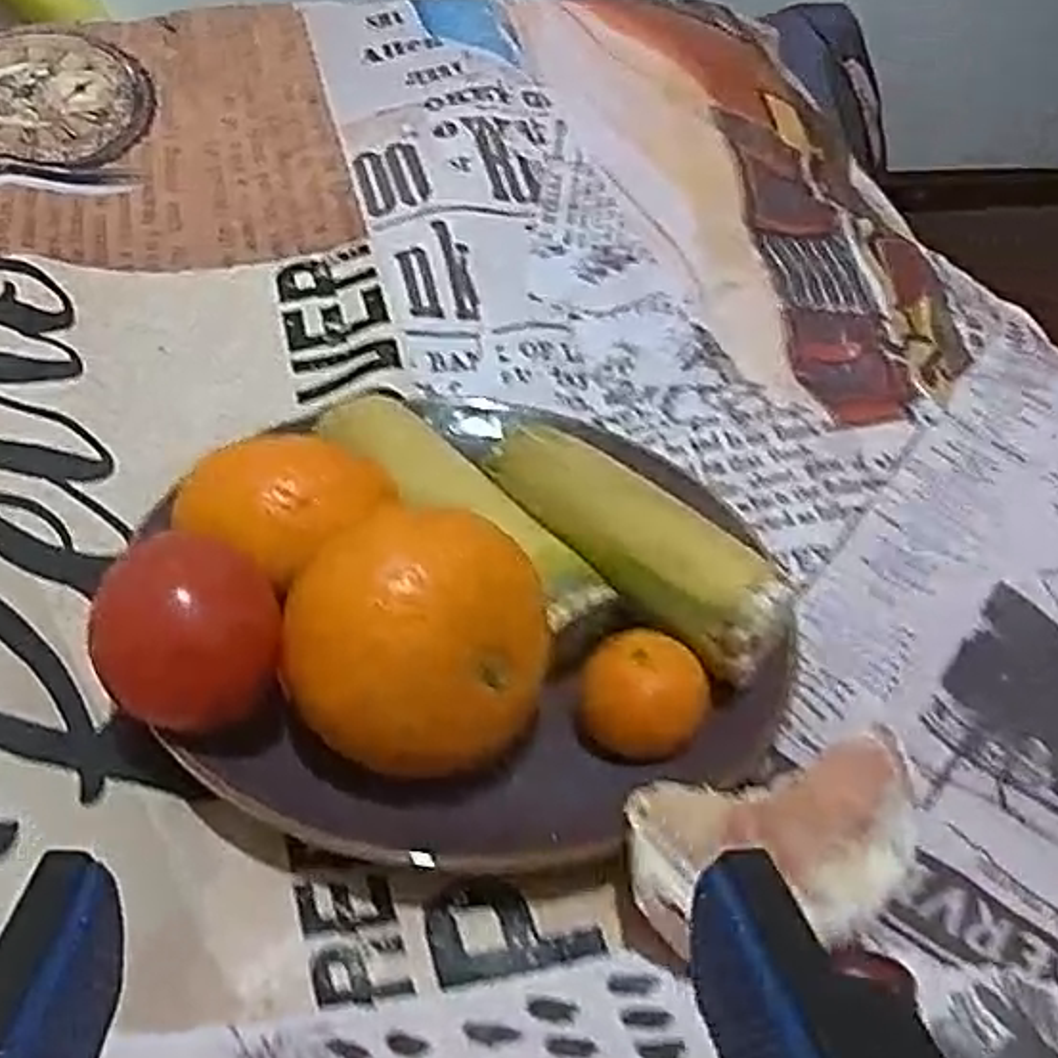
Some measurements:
Since the red tomato at [180, 613] won't move, the plate at [553, 804] must go to the left in the image to meet it.
Looking at the image, the red tomato at [180, 613] is positioned relative to the plate at [553, 804] in this vertical direction: up.
